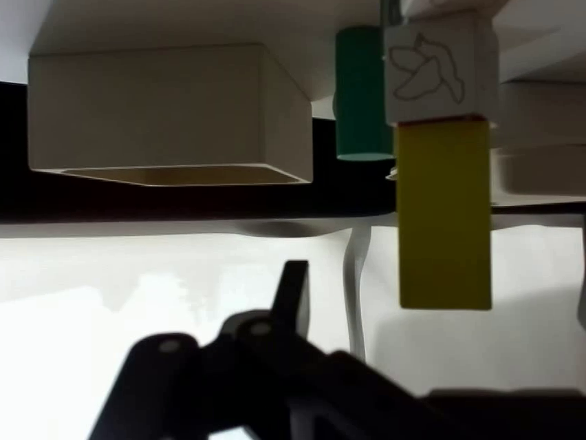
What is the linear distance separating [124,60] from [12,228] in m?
0.71

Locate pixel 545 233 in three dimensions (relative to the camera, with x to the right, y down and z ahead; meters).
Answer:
(0.929, 0.050, 1.774)

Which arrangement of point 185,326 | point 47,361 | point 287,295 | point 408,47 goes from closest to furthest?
point 287,295 → point 408,47 → point 47,361 → point 185,326

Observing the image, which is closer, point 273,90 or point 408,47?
point 408,47

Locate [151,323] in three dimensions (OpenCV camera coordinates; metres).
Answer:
(-0.301, 0.223, 1.126)

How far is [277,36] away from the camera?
0.841ft

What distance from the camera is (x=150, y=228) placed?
1016 mm

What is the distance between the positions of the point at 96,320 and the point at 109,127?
881 millimetres

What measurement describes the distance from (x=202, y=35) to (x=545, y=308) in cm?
182.3

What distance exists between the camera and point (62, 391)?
105.4 centimetres

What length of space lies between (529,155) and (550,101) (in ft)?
0.13

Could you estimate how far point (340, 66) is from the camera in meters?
0.25

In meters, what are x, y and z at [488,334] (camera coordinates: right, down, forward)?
(0.652, 0.384, 1.618)

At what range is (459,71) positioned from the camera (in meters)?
0.15

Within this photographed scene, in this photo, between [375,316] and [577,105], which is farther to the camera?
[375,316]

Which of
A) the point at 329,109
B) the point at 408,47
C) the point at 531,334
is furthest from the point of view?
the point at 531,334

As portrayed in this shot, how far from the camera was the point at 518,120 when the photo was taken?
1.019 ft

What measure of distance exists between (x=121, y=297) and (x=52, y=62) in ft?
2.84

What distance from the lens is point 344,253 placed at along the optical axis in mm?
1361

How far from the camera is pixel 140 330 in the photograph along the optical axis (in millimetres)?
1116

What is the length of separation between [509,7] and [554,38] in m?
0.05

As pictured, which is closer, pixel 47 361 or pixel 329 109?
pixel 329 109

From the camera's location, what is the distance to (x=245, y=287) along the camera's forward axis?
1228 millimetres
